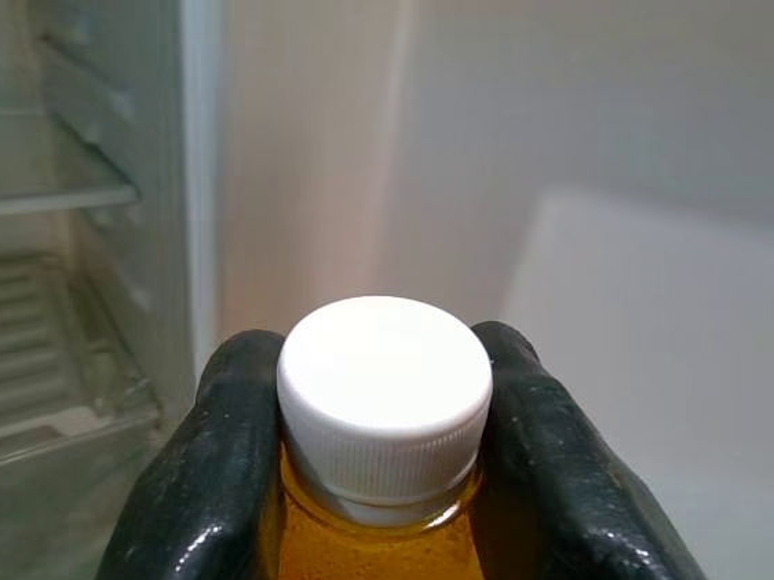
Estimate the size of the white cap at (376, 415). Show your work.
True size ≈ 3.1 cm
Endpoints: (353, 520), (402, 300)
Size in the image = √((402 - 353)² + (520 - 300)²) = 225 px
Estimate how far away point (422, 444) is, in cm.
6.3
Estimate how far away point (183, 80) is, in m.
0.246
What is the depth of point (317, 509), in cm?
7.2
